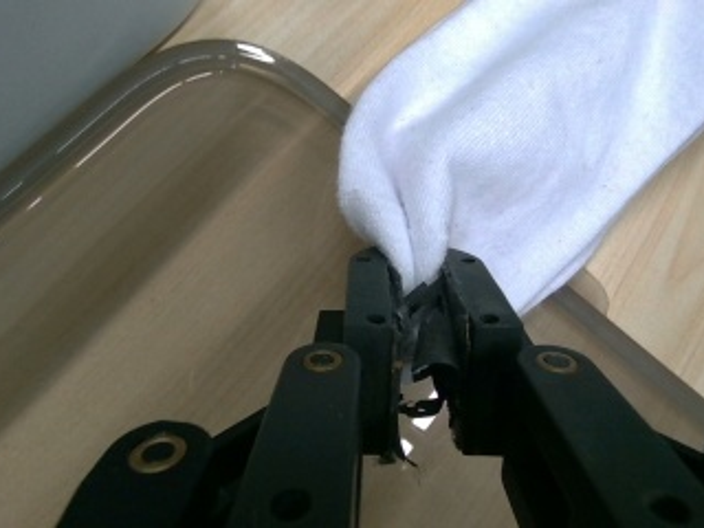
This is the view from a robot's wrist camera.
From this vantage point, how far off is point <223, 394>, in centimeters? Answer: I'd say 11.6 cm.
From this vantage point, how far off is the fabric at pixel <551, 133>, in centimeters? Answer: I'd say 11.9 cm.
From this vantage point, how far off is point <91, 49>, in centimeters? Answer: I'd say 10.9 cm.
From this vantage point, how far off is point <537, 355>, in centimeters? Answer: I'd say 6.9 cm.
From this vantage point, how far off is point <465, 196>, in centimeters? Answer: I'd say 10.6 cm.
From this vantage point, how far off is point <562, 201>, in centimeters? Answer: I'd say 12.3 cm.
